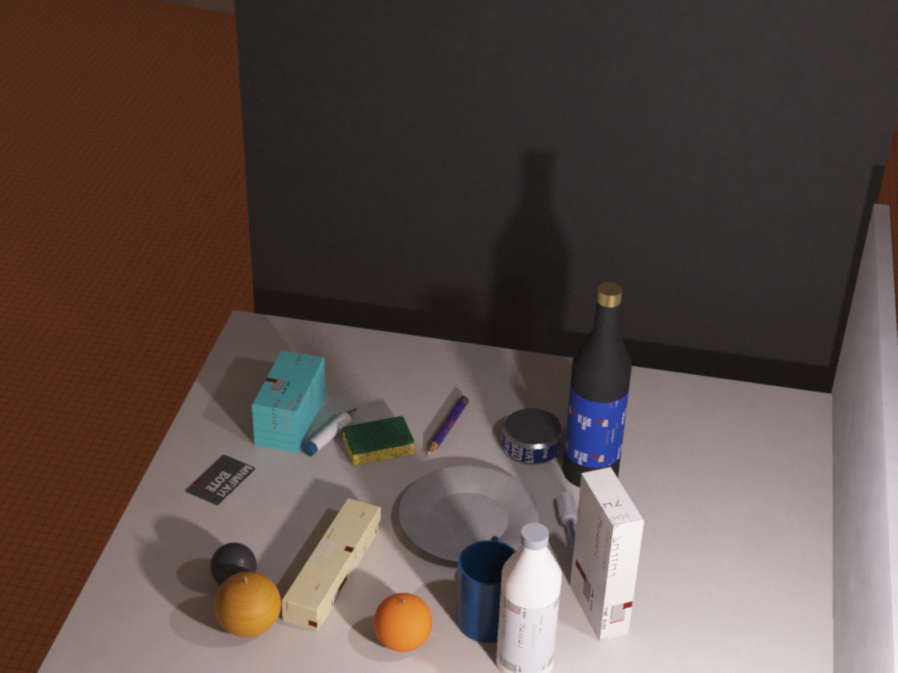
Give the depth of the marker near (x=328, y=433) relative to the camera.
Options: 15.27m | 4.05m | 7.86m | 2.08m
2.08m
Estimate depth: the screwdriver near (x=567, y=514).
Options: 1.96m | 3.02m | 4.65m | 7.17m
1.96m
Tell me the distance from the viewpoint to the surface at (x=138, y=415).
Options: 13.82m | 1.49m | 6.58m | 3.13m
3.13m
Based on this photo, what's the distance between the screwdriver near (x=567, y=514) and the surface at (x=603, y=534)?
Options: 0.22m | 0.07m | 0.04m | 0.13m
0.22m
How far does the bottle near (x=598, y=393) lie from the point of view of this shot?
Options: 1.93m | 3.90m | 0.95m | 7.89m
1.93m
Please determine how far apart the marker near (x=328, y=433) and the box near (x=606, y=553) are.
Options: 0.50m | 0.27m
0.50m
